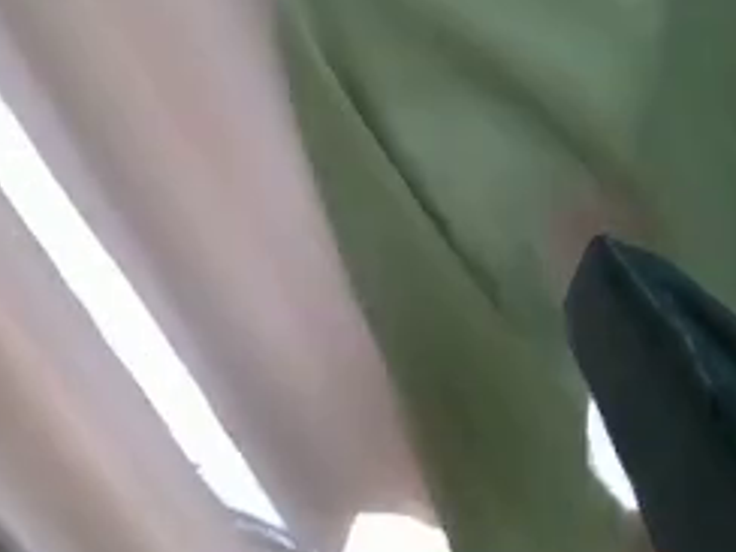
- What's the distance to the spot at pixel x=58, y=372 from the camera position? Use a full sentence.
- The z-distance from the camera to the spot at pixel x=58, y=372 is 93.4 cm.
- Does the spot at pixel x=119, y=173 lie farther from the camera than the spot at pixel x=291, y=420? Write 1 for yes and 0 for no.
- 0
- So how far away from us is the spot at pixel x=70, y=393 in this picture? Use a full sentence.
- In camera coordinates, the spot at pixel x=70, y=393 has a depth of 95.6 cm.
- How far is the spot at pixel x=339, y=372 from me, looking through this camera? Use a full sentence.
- The range from the camera to the spot at pixel x=339, y=372 is 107.6 cm.
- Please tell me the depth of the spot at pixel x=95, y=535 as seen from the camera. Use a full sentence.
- The camera is separated from the spot at pixel x=95, y=535 by 107.9 cm.
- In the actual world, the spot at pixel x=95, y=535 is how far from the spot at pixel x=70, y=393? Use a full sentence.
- Between the spot at pixel x=95, y=535 and the spot at pixel x=70, y=393, the distance is 21.6 cm.
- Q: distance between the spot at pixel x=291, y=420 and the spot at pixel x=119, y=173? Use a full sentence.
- In the real scene, the spot at pixel x=291, y=420 and the spot at pixel x=119, y=173 are separated by 38.0 cm, point to point.
